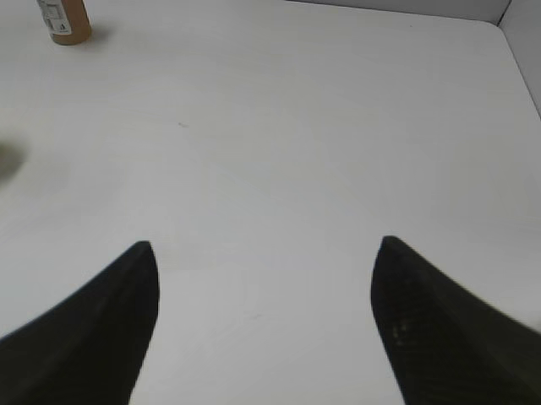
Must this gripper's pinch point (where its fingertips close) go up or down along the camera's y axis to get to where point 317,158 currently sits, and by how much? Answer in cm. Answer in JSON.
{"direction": "up", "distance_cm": 5.5}

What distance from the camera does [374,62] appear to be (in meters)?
0.52

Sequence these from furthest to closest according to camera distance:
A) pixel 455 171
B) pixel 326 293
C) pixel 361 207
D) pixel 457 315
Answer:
1. pixel 455 171
2. pixel 361 207
3. pixel 326 293
4. pixel 457 315

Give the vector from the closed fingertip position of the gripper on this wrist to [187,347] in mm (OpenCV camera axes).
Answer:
(-61, 92, 184)

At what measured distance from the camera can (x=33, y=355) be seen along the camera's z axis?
0.07m

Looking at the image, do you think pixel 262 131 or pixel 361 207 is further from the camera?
pixel 262 131

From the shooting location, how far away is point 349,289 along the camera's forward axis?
0.34 m

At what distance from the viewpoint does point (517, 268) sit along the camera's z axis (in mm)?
354

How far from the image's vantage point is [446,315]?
82 millimetres

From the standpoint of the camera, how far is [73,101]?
1.506 feet

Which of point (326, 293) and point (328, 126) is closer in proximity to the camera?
point (326, 293)

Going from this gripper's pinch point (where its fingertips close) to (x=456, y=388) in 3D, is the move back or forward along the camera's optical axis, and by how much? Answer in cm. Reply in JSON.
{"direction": "back", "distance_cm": 4.4}

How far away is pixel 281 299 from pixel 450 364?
25.7cm

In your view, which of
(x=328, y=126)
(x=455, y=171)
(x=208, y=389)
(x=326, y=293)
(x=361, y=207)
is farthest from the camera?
(x=328, y=126)

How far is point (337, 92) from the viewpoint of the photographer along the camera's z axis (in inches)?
19.08

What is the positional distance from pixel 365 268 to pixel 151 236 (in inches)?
7.27

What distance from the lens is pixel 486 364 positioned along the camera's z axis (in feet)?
0.22

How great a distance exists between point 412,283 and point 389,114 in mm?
396

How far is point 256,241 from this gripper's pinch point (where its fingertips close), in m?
0.24

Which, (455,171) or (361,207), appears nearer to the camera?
(361,207)

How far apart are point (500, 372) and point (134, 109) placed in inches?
17.62

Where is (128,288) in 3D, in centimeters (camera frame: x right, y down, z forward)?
(-3.3, 2.3, 9.5)

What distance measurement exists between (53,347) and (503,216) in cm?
40.4

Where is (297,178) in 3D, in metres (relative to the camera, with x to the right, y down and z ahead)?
(0.024, -0.009, 0.405)

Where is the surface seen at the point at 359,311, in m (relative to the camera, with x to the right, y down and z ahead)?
(0.068, 0.098, 0.326)

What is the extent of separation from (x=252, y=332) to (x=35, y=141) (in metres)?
0.29

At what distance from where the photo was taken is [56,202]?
0.38 metres
